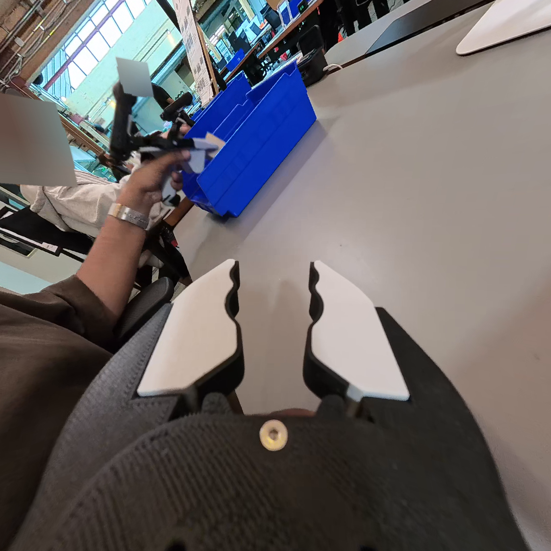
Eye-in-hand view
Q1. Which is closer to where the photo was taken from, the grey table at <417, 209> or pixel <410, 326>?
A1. pixel <410, 326>

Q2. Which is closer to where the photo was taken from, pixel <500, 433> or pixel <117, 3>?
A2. pixel <500, 433>

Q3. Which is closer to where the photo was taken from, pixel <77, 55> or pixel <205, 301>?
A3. pixel <205, 301>

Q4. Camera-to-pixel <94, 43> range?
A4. 4.62 m

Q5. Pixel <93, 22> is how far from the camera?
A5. 4.41 m

